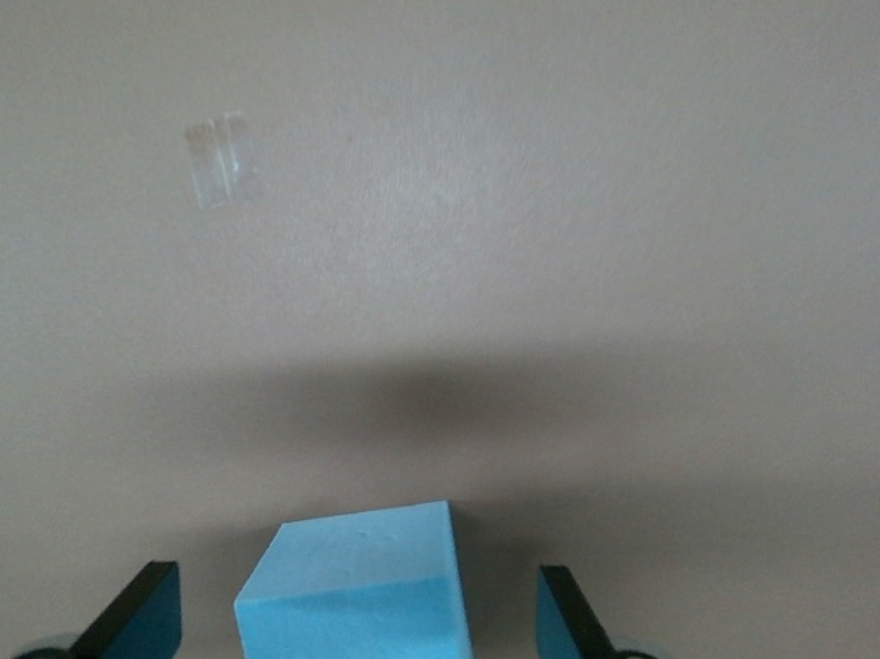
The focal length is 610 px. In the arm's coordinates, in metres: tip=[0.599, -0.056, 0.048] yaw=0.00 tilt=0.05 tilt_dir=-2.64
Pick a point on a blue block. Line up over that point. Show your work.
Blue block: at (360, 611)
Spot straight below the gripper: (360, 577)
Offset right in the image ≈ 0.002 m
Offset up in the image ≈ 0.002 m
Image right, in the arm's axes = (cos(yaw), sin(yaw)) = (cos(0.00), sin(0.00)) = (1.000, 0.000)
Image up, in the arm's axes = (-sin(yaw), cos(yaw)) = (0.000, 1.000)
Move = offset right * image right + offset up * image up = 0.002 * (1.000, 0.000) + 0.002 * (0.000, 1.000) = (0.002, 0.002) m
Target = tip + move = (0.599, -0.056) + (0.002, 0.002) = (0.601, -0.054) m
Length of the move = sqrt(0.002^2 + 0.002^2) = 0.003 m
Already lined up (within 0.02 m)? 0.003 < 0.02, so yes
